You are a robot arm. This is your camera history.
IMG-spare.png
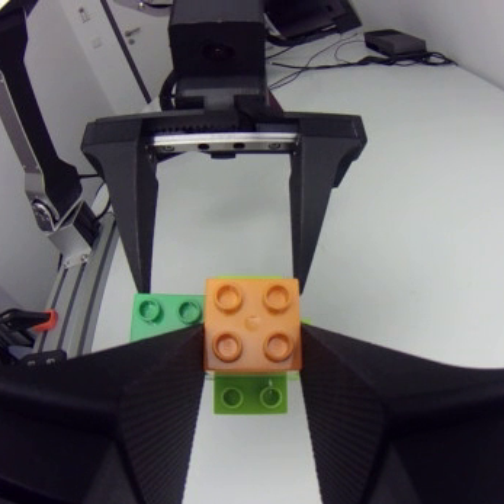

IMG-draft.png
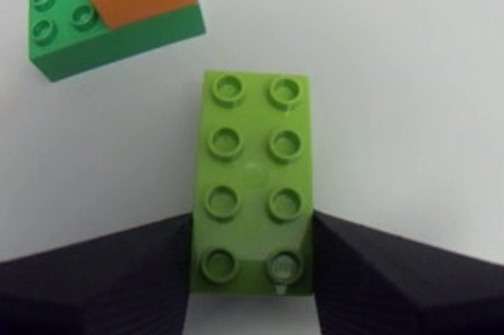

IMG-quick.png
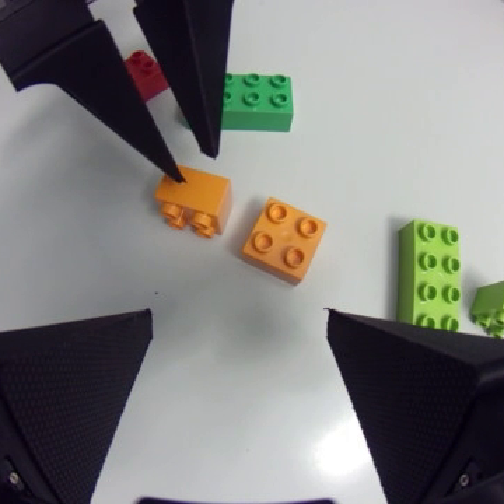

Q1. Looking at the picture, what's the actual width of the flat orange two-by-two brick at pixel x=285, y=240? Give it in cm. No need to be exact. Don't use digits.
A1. Three centimetres

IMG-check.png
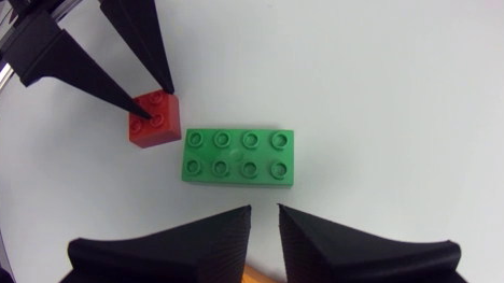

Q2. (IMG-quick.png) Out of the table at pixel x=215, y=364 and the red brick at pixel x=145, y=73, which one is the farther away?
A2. The red brick

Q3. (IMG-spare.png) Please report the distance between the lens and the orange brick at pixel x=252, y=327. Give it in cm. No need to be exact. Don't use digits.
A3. Eleven centimetres

